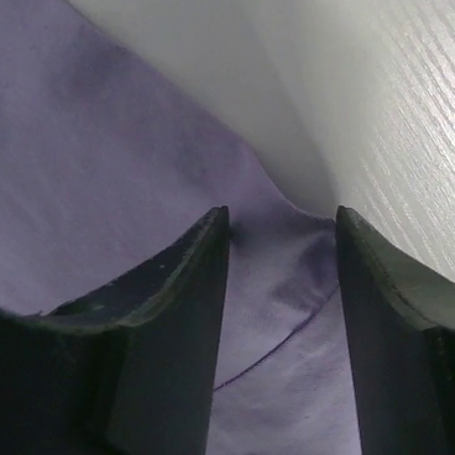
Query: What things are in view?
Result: There is a purple cloth, a pale surface beneath it, and your two dark gripper fingers.
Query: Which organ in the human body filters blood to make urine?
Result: The kidney.
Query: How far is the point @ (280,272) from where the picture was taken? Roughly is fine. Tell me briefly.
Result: Close to 162 mm.
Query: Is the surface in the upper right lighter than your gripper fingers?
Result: Yes, it's lighter.
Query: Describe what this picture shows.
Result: Two dark gripper fingers are positioned around a raised, creased part of a soft purple cloth that lies on a pale, partly grooved surface.
